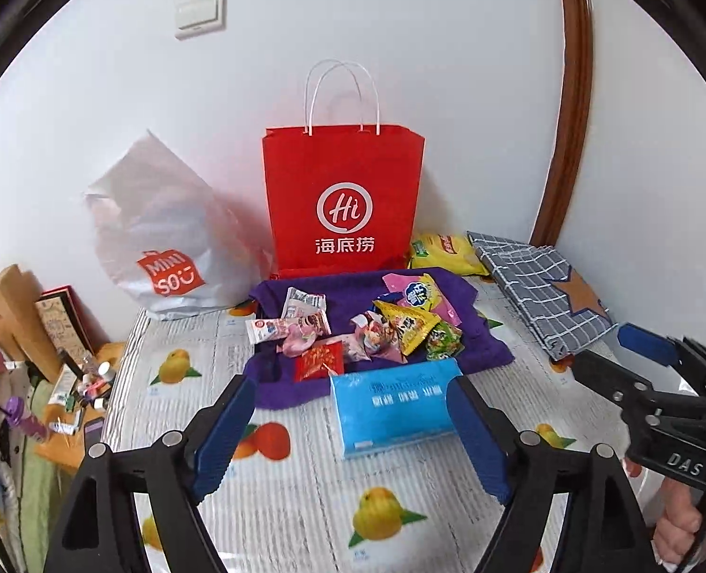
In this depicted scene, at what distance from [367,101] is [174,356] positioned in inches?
20.89

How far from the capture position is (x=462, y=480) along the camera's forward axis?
0.842ft

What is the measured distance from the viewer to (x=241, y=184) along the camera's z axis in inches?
18.81

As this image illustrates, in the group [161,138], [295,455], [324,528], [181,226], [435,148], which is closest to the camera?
[324,528]

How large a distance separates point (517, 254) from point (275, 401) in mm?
602

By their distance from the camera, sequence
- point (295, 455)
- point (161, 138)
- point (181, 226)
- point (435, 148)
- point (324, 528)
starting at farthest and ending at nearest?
point (435, 148) → point (161, 138) → point (181, 226) → point (295, 455) → point (324, 528)

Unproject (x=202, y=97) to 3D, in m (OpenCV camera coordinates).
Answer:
(-0.251, -0.323, 0.363)

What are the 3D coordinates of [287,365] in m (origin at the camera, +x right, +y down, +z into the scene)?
(-0.090, 0.107, 0.378)

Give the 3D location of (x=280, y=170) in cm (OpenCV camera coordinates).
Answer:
(-9.8, -15.9, 36.7)

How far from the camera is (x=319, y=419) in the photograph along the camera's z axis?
32.1cm

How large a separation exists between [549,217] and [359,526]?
2.576 feet

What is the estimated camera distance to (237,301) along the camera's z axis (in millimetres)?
462

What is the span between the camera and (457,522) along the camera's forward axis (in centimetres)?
21.5

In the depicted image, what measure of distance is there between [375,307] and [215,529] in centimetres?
35.5

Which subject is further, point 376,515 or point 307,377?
point 307,377

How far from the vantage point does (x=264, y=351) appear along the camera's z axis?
1.201ft

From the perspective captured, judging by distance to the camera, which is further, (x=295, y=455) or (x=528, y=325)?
(x=528, y=325)

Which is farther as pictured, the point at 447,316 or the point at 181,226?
the point at 447,316

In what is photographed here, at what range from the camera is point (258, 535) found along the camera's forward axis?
201mm

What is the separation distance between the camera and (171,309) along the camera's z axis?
417 mm

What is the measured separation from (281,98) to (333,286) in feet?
1.123

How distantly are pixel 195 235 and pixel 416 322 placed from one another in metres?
0.318

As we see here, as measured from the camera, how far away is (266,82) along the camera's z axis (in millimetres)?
380
